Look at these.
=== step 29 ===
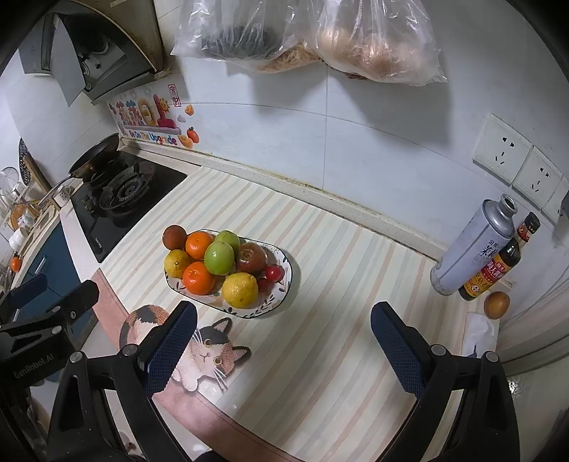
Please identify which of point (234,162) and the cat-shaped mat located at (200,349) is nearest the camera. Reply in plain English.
Out of point (234,162) and the cat-shaped mat located at (200,349), closest to the camera is the cat-shaped mat located at (200,349).
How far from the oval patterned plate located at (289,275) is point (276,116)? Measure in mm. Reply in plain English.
The distance separating point (276,116) and the oval patterned plate located at (289,275) is roughly 318mm.
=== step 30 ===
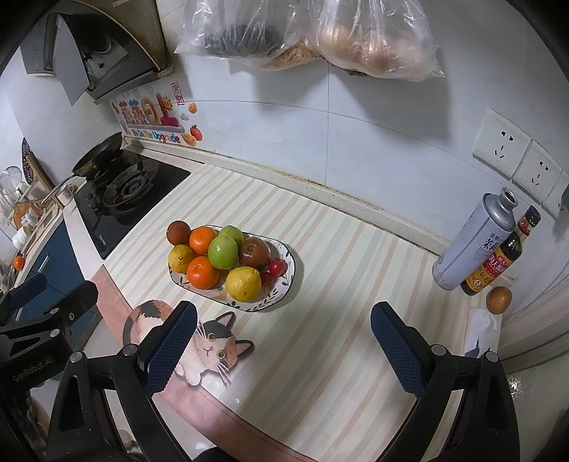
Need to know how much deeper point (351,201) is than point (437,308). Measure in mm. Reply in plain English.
The difference in camera distance, point (351,201) minus point (437,308), is 120mm.
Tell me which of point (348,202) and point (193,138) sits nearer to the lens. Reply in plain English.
Between point (193,138) and point (348,202), the nearer to the camera turns out to be point (348,202).
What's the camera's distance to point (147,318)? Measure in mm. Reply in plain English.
Looking through the camera, point (147,318) is about 382mm away.
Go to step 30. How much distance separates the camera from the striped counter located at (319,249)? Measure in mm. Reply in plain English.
Along the camera's viewing axis, the striped counter located at (319,249) is 453mm out.
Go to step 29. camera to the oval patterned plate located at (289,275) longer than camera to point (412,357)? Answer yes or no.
Yes
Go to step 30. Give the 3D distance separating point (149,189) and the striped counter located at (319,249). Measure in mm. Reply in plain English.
The distance from point (149,189) to the striped counter located at (319,249) is 579mm.
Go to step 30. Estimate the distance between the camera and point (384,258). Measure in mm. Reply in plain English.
The camera is separated from point (384,258) by 426mm.
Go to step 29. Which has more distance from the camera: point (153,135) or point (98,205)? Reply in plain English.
As for point (98,205) and point (153,135), the farther away is point (153,135).
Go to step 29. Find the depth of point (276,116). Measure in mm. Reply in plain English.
The distance from the camera to point (276,116) comes out to 397mm.
